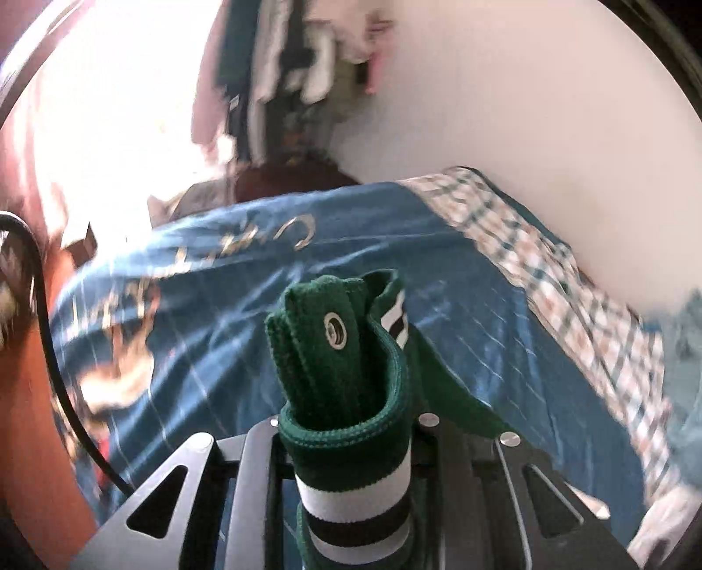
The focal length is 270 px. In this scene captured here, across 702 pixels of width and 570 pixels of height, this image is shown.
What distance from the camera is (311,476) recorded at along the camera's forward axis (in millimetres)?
60

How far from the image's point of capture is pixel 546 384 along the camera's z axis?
0.404 m

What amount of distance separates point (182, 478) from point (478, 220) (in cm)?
81.9

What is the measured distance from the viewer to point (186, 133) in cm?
92.2

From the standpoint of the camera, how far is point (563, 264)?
706 mm

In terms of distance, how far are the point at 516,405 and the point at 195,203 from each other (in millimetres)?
1374

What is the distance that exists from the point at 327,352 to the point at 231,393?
26.2 cm

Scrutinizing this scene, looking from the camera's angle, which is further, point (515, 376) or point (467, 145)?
point (467, 145)

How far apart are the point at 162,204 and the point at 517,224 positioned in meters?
1.436

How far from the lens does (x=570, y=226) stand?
2.543ft

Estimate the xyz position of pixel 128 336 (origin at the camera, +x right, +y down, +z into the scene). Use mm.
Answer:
(-300, 49, 263)

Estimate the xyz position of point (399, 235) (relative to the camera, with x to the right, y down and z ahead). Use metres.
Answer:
(0.095, -0.131, 0.521)

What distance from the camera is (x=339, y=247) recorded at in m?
0.464

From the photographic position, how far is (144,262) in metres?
0.337

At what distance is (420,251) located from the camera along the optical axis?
51.3 centimetres

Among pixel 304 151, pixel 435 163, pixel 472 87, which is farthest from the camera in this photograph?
pixel 304 151

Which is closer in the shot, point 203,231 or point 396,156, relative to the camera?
point 203,231

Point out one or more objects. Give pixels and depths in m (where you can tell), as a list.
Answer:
- white wall (527,88)
- dark green garment (325,351): 0.065 m
- black cable (49,351)
- blue bedspread (483,308): 0.483 m
- metal eyelet (334,332)
- checked cloth (549,272): 0.625 m
